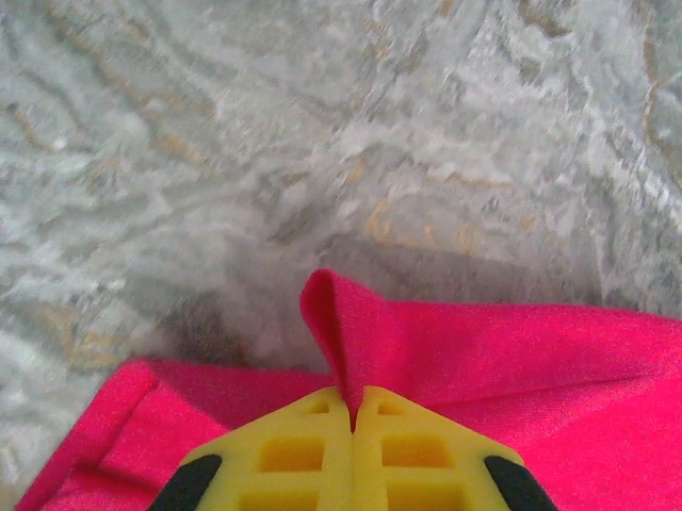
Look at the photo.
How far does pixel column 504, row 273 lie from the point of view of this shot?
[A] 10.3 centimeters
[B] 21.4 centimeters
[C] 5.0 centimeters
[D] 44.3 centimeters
[B]
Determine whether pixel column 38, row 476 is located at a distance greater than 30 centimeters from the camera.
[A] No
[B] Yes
[A]
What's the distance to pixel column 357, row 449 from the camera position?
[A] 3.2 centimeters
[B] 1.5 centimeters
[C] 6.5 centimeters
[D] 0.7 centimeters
[C]
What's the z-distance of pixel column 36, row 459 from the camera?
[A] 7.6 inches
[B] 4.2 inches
[A]
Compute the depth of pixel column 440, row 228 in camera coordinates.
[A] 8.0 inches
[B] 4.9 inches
[A]
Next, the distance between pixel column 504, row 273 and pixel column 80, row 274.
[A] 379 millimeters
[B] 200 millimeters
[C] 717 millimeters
[B]
